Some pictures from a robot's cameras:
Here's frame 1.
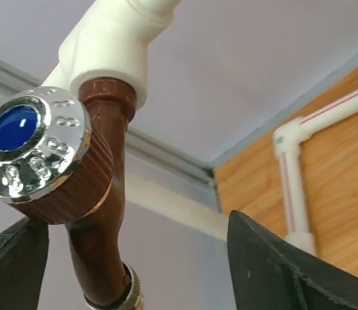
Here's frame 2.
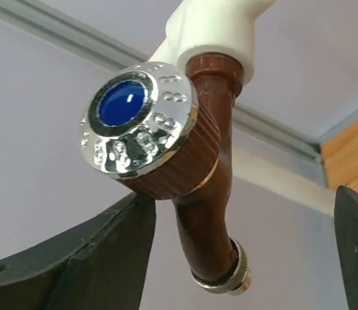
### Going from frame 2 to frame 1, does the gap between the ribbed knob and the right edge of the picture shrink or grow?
grow

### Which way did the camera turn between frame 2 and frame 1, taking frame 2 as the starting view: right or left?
right

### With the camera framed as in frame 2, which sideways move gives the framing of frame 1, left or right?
right

